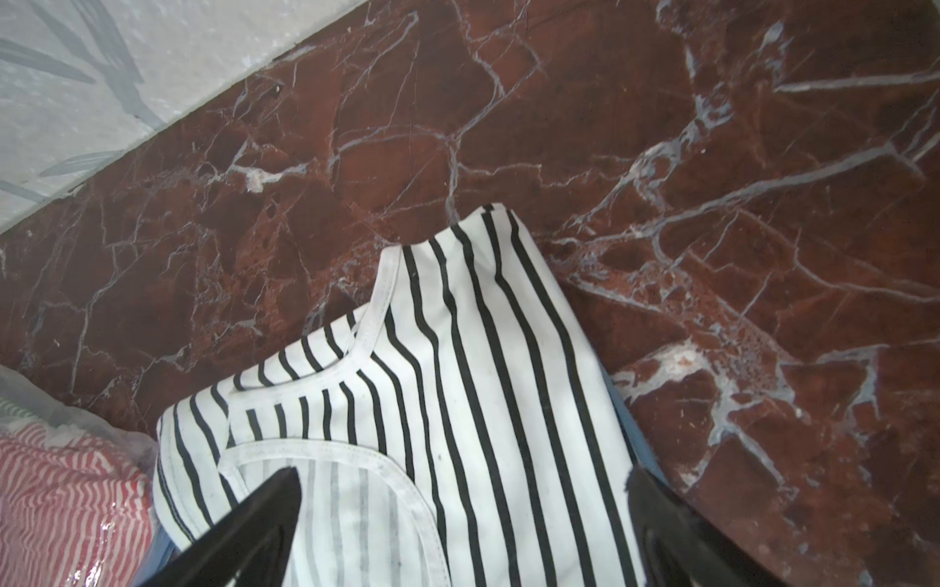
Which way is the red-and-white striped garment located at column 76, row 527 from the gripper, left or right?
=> left
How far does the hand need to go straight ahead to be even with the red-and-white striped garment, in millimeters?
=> 99 mm
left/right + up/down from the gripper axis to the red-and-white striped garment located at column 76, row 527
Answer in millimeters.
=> 317 mm to the left, 194 mm down
